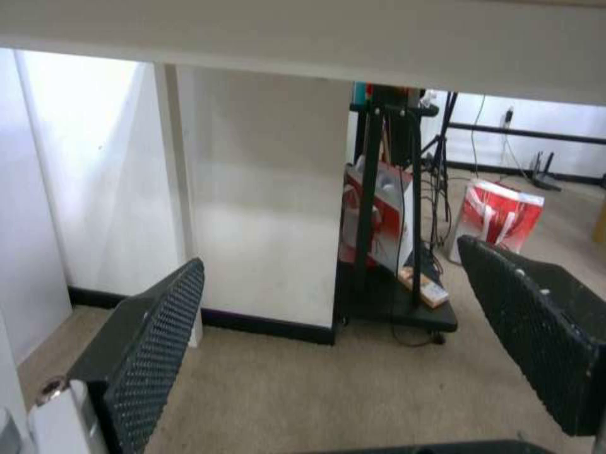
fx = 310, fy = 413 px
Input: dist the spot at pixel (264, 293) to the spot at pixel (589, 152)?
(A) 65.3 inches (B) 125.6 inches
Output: B
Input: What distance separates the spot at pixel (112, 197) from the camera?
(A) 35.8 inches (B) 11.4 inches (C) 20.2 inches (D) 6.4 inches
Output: A
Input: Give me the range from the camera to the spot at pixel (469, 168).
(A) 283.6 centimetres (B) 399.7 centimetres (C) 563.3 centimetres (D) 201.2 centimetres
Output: A
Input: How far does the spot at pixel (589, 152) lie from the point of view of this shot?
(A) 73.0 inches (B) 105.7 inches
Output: B
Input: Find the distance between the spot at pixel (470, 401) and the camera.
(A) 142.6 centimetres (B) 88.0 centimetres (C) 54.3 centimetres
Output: B
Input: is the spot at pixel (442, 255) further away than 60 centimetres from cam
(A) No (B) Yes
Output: B
